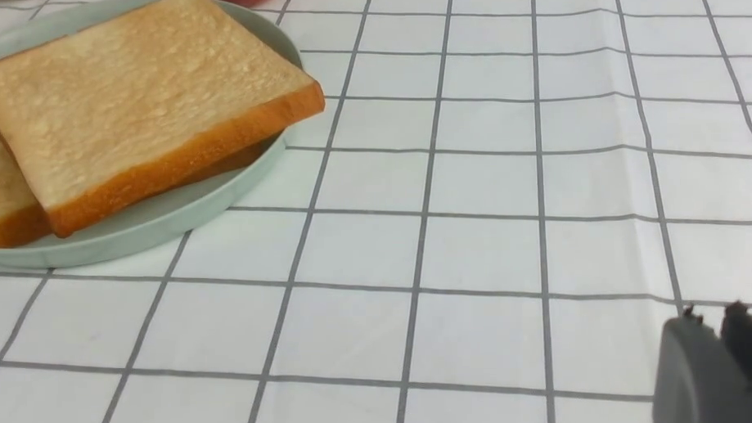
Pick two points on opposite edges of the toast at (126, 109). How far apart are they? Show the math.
Actual span ~ 11.1 cm
Edge pixels: (13, 156), (272, 49)
Apparent span = sqrt((272 - 13)**2 + (156 - 49)**2) = 280 px
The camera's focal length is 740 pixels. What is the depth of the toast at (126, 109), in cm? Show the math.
Distance = focal length * actual span / apparent span = 740 * 11.1 / 280 = 29.3 cm
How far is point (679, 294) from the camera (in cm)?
26.2
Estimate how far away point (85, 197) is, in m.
0.277
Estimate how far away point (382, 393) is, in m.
0.244
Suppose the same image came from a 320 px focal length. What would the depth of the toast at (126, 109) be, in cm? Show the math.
Distance = focal length * actual span / apparent span = 320 * 11.1 / 280 = 12.7 cm
